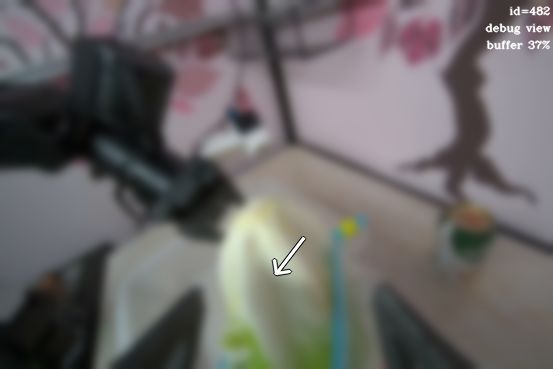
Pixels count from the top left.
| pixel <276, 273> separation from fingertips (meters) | 0.039 |
